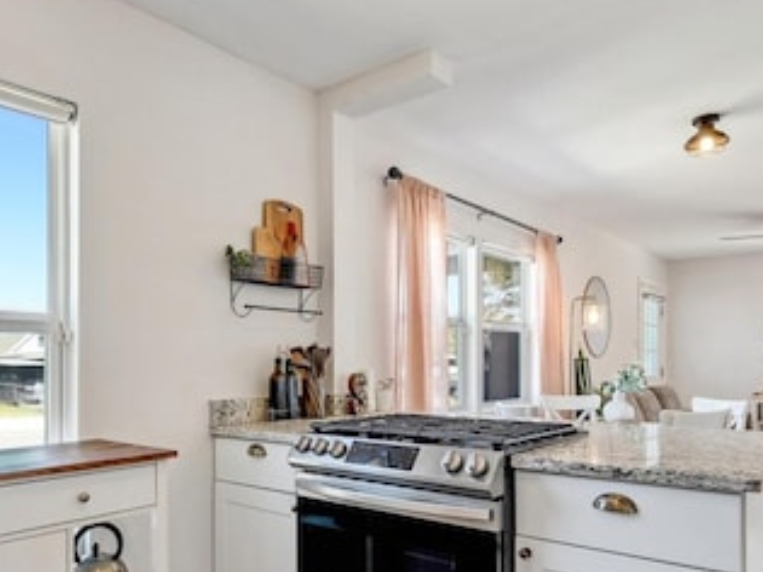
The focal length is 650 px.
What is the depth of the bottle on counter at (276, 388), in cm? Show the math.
Edge pixels: (278, 355), (278, 420)
Physical size ≈ 28.6 cm
Size in pixels = 420 − 355 = 65 px
Distance = focal length × physical size / size in pixels = 650 × 28.6 / 65 = 286.0 cm
